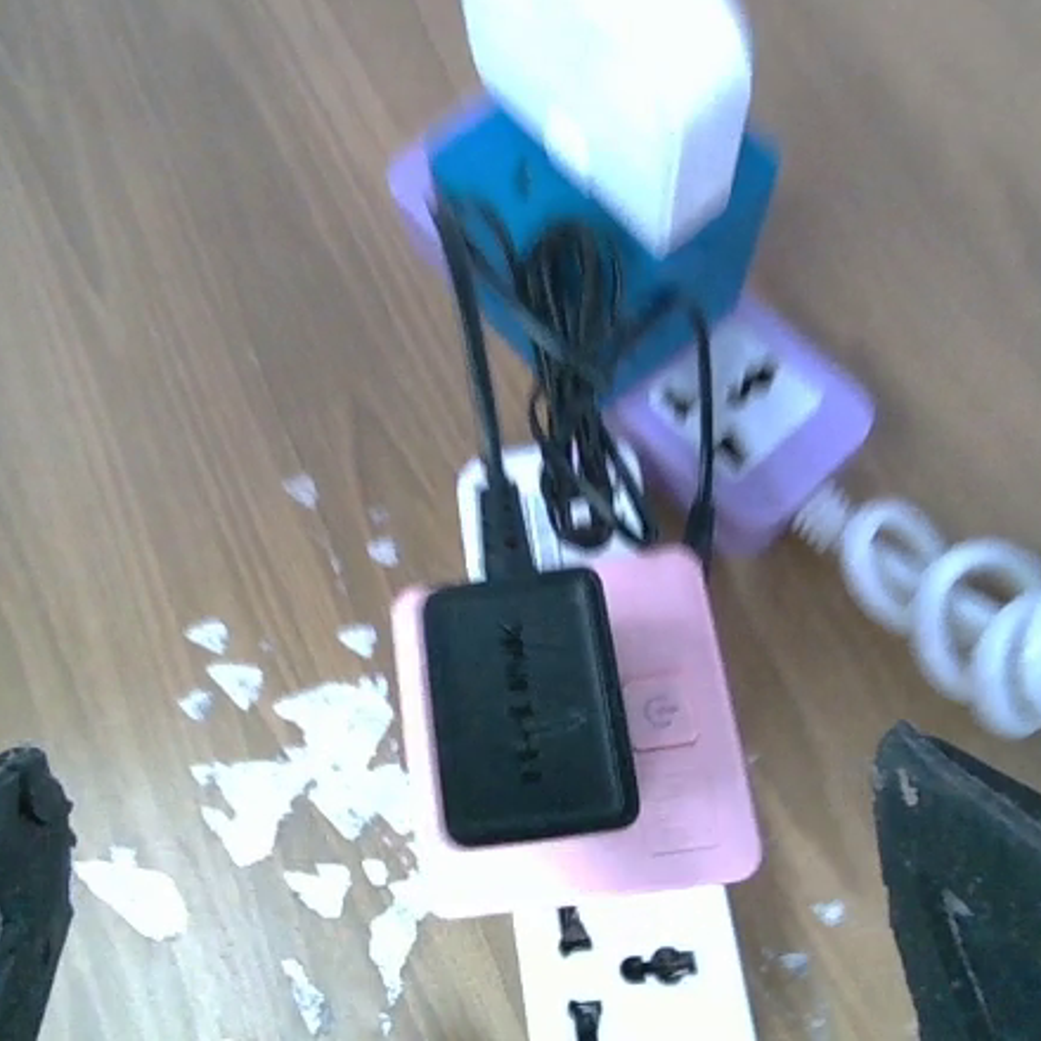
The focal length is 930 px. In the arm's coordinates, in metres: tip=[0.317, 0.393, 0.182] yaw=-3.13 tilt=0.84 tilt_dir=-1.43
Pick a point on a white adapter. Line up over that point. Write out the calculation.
White adapter: pixel (604, 29)
Going straight down, the gripper lands at: (500, 803)
Offset right in the image ≈ 0.020 m
Offset up in the image ≈ 0.118 m
Image right, in the arm's axes = (cos(yaw), sin(yaw)) = (cos(-3.13), sin(-3.13)) = (-1.000, -0.012)
Image up, in the arm's axes = (-sin(yaw), cos(yaw)) = (0.012, -1.000)
Move = offset right · image right + offset up · image up = 0.020 · (-1.000, -0.012) + 0.118 · (0.012, -1.000) = (-0.019, -0.118) m
Goal = tip + move = (0.317, 0.393) + (-0.019, -0.118) = (0.298, 0.275) m
Distance to move = √((-0.019)² + (-0.118)²) = 0.120 m
Lined up to begin with (within 0.02 m)? 0.120 ≥ 0.02, so no
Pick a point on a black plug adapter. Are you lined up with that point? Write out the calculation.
Black plug adapter: pixel (526, 699)
Going straight down, the gripper lands at: (500, 803)
Offset right in the image ≈ 0.004 m
Offset up in the image ≈ 0.013 m
Image right, in the arm's axes = (cos(yaw), sin(yaw)) = (cos(-3.13), sin(-3.13)) = (-1.000, -0.012)
Image up, in the arm's axes = (-sin(yaw), cos(yaw)) = (0.012, -1.000)
Move = offset right · image right + offset up · image up = 0.004 · (-1.000, -0.012) + 0.013 · (0.012, -1.000) = (-0.004, -0.013) m
Goal = tip + move = (0.317, 0.393) + (-0.004, -0.013) = (0.313, 0.380) m
Distance to move = √((-0.004)² + (-0.013)²) = 0.014 m
Lined up (within 0.02 m)? 0.014 < 0.02, so yes
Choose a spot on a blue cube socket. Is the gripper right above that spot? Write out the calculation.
Blue cube socket: pixel (490, 164)
Going straight down, the gripper lands at: (500, 803)
Offset right in the image ≈ -0.004 m
Offset up in the image ≈ 0.137 m
Image right, in the arm's axes = (cos(yaw), sin(yaw)) = (cos(-3.13), sin(-3.13)) = (-1.000, -0.012)
Image up, in the arm's axes = (-sin(yaw), cos(yaw)) = (0.012, -1.000)
Move = offset right · image right + offset up · image up = -0.004 · (-1.000, -0.012) + 0.137 · (0.012, -1.000) = (0.006, -0.137) m
Goal = tip + move = (0.317, 0.393) + (0.006, -0.137) = (0.323, 0.256) m
Distance to move = √(0.006² + (-0.137)²) = 0.137 m
Lined up (within 0.02 m)? 0.137 ≥ 0.02, so no
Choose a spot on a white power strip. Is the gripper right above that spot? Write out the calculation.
White power strip: pixel (706, 1006)
Going straight down, the gripper lands at: (500, 803)
Offset right in the image ≈ 0.033 m
Offset up in the image ≈ -0.038 m
Image right, in the arm's axes = (cos(yaw), sin(yaw)) = (cos(-3.13), sin(-3.13)) = (-1.000, -0.012)
Image up, in the arm's axes = (-sin(yaw), cos(yaw)) = (0.012, -1.000)
Move = offset right · image right + offset up · image up = 0.033 · (-1.000, -0.012) + (-0.038) · (0.012, -1.000) = (-0.033, 0.038) m
Goal = tip + move = (0.317, 0.393) + (-0.033, 0.038) = (0.284, 0.431) m
Distance to move = √((-0.033)² + 0.038²) = 0.050 m
Lined up (within 0.02 m)? 0.050 ≥ 0.02, so no
